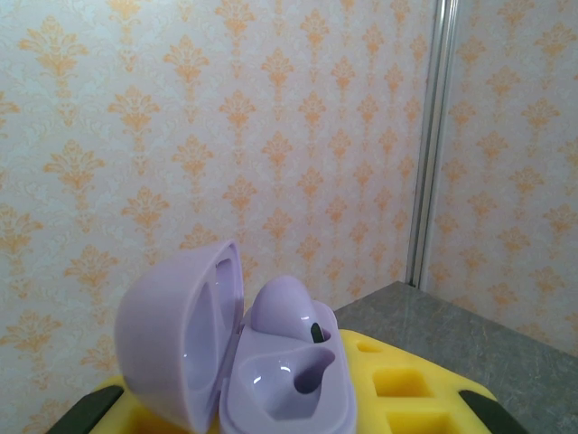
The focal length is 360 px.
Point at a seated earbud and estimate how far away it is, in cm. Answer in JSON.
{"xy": [282, 311], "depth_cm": 7.0}
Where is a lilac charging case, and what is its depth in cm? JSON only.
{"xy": [177, 362], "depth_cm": 4.5}
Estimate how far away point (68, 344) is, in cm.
43.7
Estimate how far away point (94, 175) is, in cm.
41.3
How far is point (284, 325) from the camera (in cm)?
6.9
